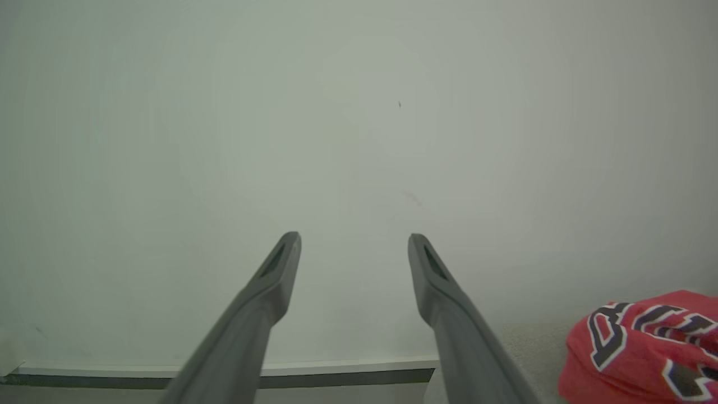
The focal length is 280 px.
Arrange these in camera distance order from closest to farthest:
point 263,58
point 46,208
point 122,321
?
point 263,58
point 46,208
point 122,321

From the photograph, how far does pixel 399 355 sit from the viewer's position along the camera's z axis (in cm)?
61.5

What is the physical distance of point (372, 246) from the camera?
530 mm

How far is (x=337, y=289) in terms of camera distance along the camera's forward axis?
0.56m

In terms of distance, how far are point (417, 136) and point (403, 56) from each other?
0.12 m

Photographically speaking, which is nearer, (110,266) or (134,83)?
(134,83)

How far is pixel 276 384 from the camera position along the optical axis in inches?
25.21

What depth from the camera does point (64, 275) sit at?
1.862 ft

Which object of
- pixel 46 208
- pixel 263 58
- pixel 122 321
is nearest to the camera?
pixel 263 58

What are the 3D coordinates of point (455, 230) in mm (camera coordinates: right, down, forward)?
(185, 13, 516)

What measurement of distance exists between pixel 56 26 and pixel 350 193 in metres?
0.56

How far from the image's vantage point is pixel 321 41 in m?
0.42

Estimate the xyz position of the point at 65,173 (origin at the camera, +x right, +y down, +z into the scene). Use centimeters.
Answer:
(-54.7, -9.4, 49.7)

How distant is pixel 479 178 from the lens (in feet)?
1.58

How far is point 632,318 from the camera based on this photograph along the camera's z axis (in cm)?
17.4

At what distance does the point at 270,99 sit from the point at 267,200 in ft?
0.56

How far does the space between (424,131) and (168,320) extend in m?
0.66

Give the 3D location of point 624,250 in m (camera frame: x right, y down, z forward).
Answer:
(0.526, 0.053, 0.518)

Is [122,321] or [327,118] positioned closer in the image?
[327,118]

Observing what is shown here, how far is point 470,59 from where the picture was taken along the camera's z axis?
423 mm

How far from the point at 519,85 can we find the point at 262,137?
429 mm

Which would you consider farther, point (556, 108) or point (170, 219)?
point (170, 219)

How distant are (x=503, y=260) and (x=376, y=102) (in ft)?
1.25
